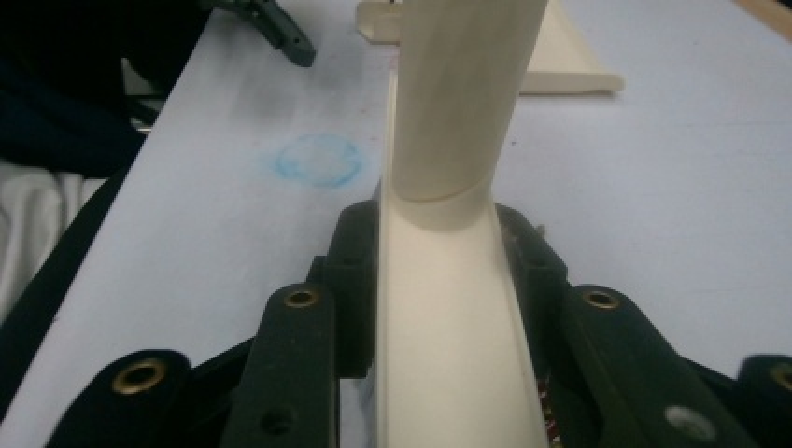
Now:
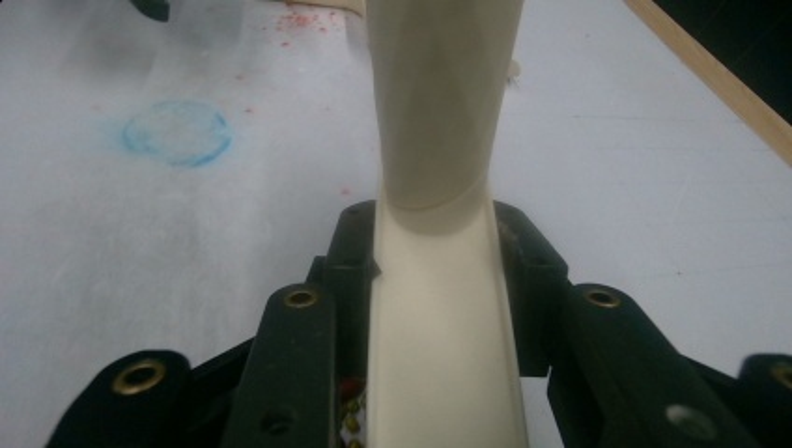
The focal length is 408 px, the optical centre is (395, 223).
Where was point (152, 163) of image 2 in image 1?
[301, 185]
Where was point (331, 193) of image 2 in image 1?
hidden
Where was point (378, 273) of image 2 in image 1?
moved
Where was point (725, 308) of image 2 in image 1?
out of view
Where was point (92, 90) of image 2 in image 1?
[252, 129]
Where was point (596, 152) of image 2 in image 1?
[715, 161]
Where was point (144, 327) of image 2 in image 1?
hidden
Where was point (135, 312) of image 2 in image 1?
hidden
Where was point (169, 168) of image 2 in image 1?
[315, 189]
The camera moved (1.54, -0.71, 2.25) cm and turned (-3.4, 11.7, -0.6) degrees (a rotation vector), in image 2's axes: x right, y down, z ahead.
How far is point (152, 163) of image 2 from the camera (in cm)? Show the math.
In image 1: (301, 185)
Lens distortion: small
Corrected for the turn = (301, 185) rotated by (3.4, -11.7, 0.6) degrees = (207, 155)
Shift in x = 207 − 152 = 55 px
Pixels from centre = 207 − 395 = -188 px
Depth = (focal length × move right − pixels from centre × move ahead) / shift = (408 × 1.54 − (-188) × 2.25) / 55 = (628.32 − (-423)) / 55 = 1051.32 / 55 = 19.1 cm
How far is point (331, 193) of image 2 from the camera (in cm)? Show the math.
In image 1: hidden, so can't triangulate
Estimated depth ≈ 19.1 cm
